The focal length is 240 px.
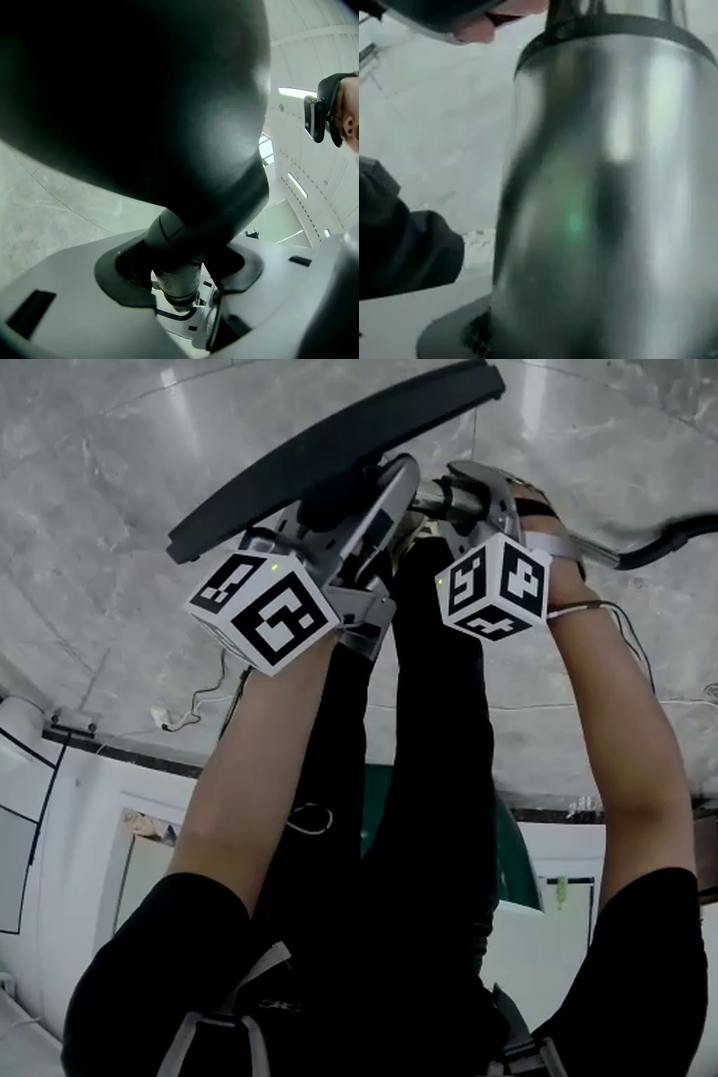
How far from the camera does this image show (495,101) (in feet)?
2.56

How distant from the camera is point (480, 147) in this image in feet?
2.13

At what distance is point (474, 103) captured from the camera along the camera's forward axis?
0.82 meters

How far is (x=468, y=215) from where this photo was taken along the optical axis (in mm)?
521

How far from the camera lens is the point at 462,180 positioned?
594 mm

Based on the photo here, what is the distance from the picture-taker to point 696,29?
0.76 meters

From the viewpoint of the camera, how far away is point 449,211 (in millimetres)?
545

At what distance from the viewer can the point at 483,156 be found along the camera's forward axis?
622 mm
